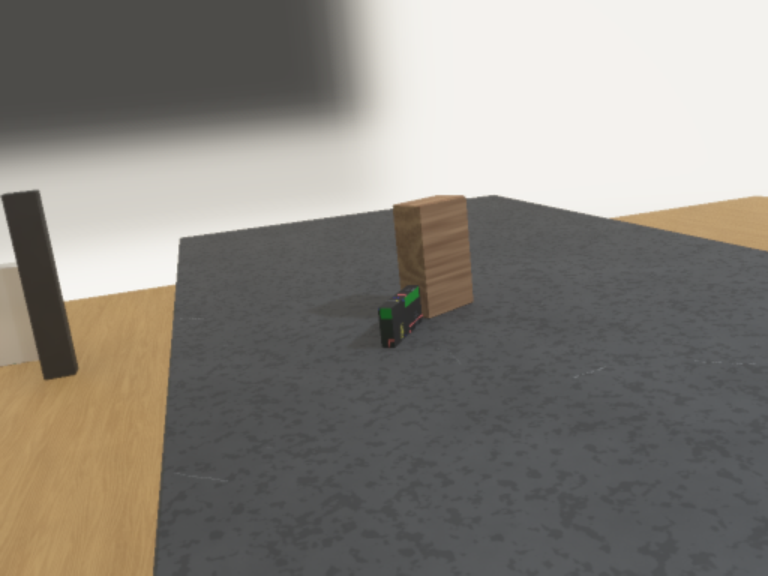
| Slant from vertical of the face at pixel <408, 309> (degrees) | 0 |
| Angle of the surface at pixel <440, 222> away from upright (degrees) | 0 |
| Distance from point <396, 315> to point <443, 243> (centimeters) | 8 |
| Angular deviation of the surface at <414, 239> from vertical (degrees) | 0 |
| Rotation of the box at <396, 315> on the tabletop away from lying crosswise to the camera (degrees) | 68 |
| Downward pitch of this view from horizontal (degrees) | 14 |
